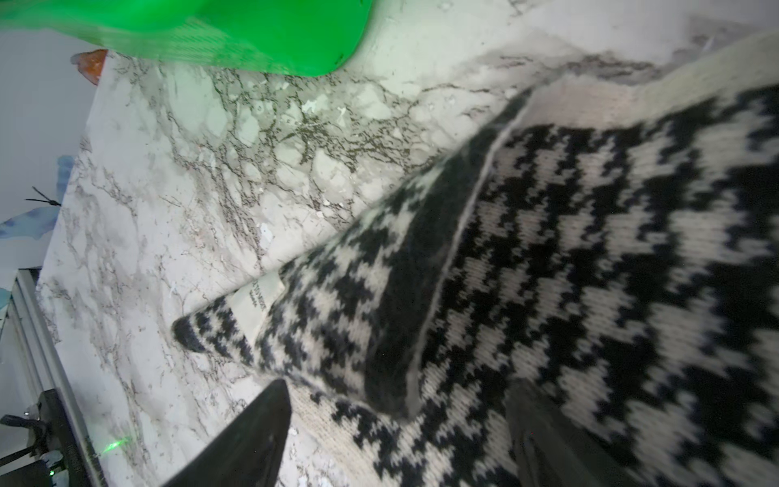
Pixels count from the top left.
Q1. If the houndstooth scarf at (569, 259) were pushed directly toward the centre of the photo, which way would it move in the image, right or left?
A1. left

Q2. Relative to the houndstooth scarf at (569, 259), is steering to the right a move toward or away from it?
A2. toward

